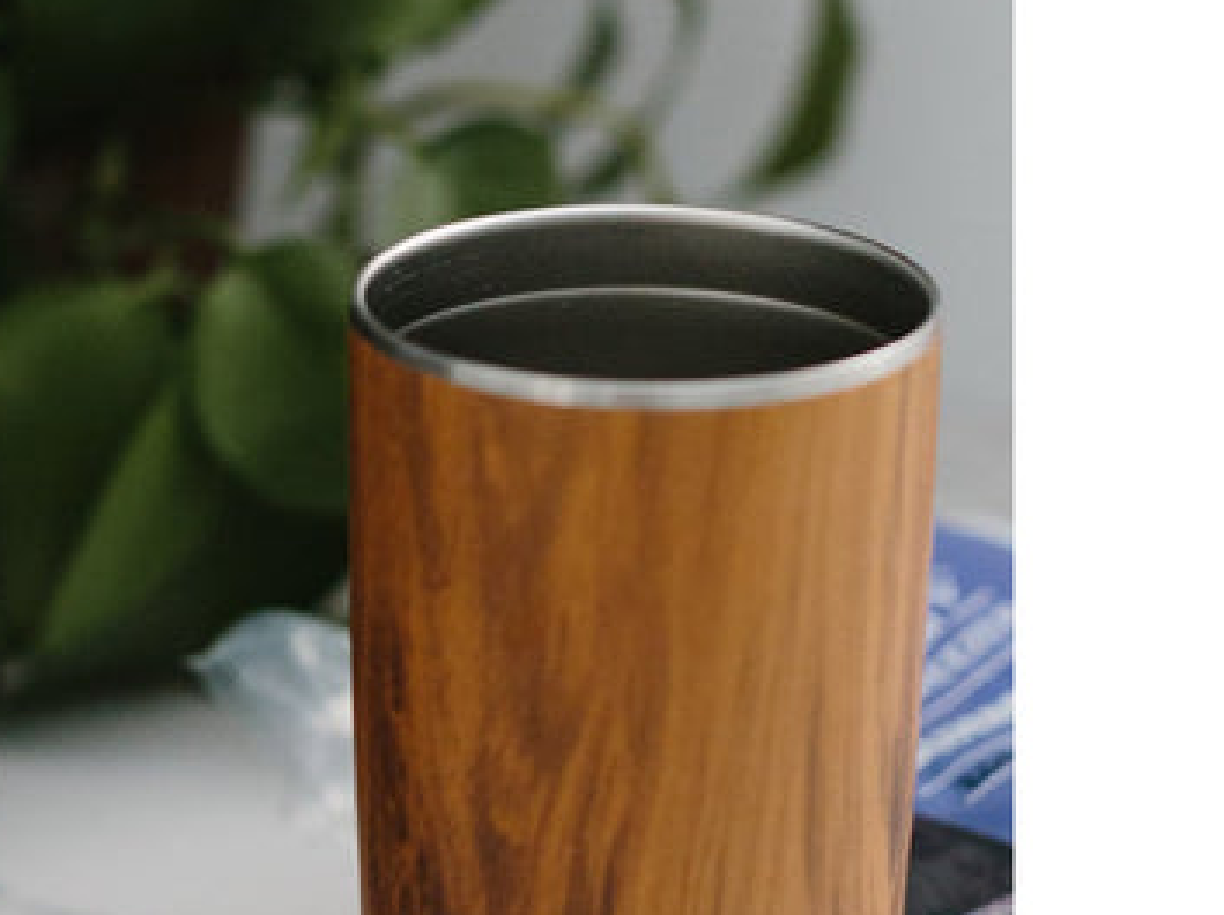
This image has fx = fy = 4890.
Input: Compute the depth of the green plant in camera coordinates. Give it in m. Leave out the unit.
Output: 1.116
Input: Measure point 601,812 to the green plant at 171,74, straight line. Give it in m. Leave out the unit.
Output: 0.421
Input: How far away from the viewer does the tumbler rim sit (m)? Leave out the unit.
Output: 0.781
